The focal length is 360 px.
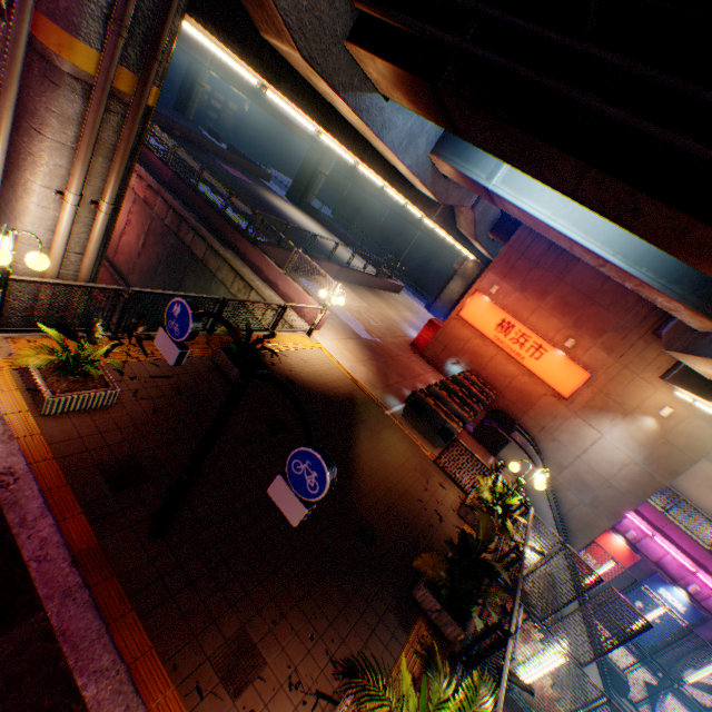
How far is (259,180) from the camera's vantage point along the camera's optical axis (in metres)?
40.9

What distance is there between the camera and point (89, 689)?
3.67 meters

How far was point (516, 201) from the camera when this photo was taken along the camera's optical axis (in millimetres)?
10875

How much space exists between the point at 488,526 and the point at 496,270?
48.1ft

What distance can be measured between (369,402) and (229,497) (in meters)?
6.70

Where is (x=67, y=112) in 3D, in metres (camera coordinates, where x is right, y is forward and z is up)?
(-4.59, 5.66, 3.86)

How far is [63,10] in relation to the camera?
16.4ft

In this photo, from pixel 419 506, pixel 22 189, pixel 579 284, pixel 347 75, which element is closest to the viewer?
pixel 22 189

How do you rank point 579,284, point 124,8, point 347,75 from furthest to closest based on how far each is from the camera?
point 579,284 > point 347,75 > point 124,8

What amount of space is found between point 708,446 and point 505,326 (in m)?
9.37

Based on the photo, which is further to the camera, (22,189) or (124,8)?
(22,189)

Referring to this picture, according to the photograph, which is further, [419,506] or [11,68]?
[419,506]

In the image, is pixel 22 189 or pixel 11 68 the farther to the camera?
pixel 22 189

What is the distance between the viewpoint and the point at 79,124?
5.85 metres

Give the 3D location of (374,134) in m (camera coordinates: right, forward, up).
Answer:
(0.50, 9.72, 6.06)

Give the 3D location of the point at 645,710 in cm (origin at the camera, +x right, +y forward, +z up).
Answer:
(1394, 1712, -1704)

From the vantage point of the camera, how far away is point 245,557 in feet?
18.7

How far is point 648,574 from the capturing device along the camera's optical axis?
63.6 feet

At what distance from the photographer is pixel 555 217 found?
10398 mm

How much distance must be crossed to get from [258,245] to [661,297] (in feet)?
49.9

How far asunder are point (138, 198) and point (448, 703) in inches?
948

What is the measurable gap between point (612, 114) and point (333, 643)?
8755mm

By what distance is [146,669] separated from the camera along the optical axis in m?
4.05
